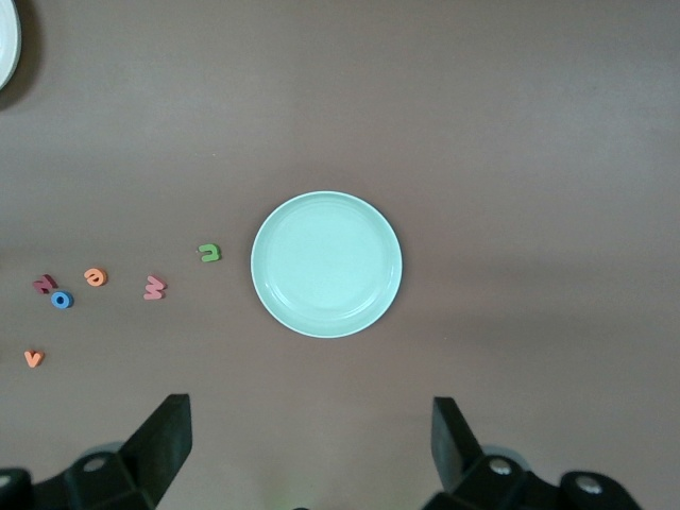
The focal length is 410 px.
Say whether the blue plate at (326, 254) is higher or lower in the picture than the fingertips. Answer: higher
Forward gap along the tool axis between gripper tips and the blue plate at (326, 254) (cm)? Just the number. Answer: 39.7
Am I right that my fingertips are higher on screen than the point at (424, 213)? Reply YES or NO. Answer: NO
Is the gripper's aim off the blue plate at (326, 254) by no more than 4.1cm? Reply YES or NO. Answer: YES
